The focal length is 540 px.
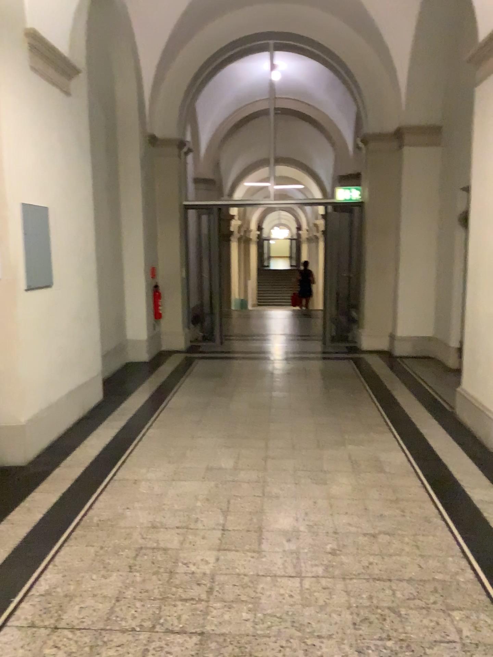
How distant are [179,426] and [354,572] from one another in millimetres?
2329

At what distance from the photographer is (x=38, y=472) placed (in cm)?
368

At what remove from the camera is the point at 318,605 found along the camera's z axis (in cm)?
231

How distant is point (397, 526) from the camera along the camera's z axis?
294 cm

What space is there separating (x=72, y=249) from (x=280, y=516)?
2.93 meters

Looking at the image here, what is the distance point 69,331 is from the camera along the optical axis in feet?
15.3

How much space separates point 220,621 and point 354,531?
0.97m

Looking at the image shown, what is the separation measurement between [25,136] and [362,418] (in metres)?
3.47

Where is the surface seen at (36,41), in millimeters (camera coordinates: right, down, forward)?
(-1526, -2042, 3967)

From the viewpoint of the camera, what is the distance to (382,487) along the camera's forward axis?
3.40 m

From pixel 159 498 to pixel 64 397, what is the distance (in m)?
1.64

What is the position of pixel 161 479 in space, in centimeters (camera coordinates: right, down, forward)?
(-55, 104, 355)

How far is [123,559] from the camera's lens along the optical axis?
2652 mm

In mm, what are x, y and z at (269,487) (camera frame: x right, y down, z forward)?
(152, 1051, 3438)

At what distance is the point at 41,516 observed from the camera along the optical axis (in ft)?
10.1

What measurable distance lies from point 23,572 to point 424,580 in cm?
185

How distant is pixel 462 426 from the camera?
14.7 feet

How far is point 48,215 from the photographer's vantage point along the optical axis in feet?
13.8
